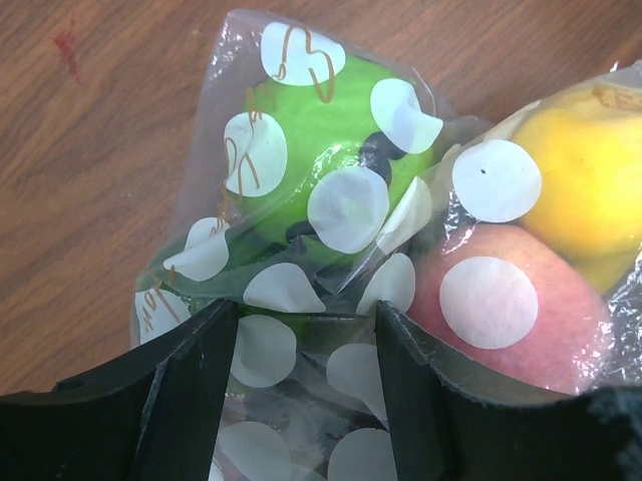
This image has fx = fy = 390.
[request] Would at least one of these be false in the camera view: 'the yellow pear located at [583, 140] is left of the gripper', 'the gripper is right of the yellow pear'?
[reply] yes
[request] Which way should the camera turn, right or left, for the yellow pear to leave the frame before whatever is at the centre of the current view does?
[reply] left
